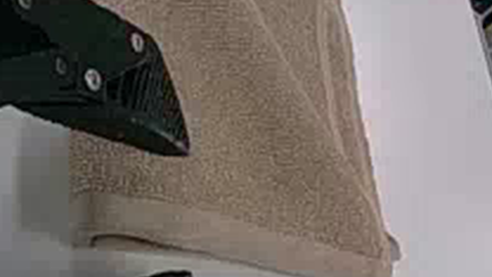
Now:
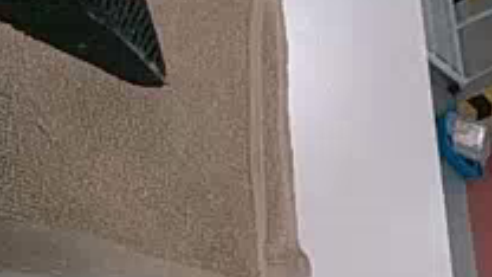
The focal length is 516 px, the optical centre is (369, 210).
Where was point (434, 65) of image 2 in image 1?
hidden
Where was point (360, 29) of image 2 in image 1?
[429, 73]
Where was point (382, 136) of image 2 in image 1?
[465, 179]
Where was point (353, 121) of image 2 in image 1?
[437, 168]
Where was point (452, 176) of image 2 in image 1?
out of view
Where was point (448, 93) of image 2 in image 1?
hidden
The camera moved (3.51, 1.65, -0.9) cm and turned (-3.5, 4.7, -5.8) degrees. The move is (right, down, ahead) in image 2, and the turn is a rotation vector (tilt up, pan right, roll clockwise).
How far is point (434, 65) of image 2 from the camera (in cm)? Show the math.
Same point in image 1: hidden, so can't triangulate
Estimated depth ≈ 225.5 cm
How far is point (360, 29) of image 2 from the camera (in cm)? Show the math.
Same point in image 1: (429, 73)
Lens distortion: small
Corrected for the turn = (429, 73) rotated by (3.5, -4.7, 5.8) degrees = (402, 45)
Disparity in x = 402 - 360 = 42 px
Pixels from centre = 402 - 369 = 33 px
Depth = (focal length · move right - pixels from centre · move ahead) / disparity = (516 · 3.51 - 33 · (-0.9)) / 42 = (1811.16 - (-29.7)) / 42 = 1840.86 / 42 = 43.8 cm
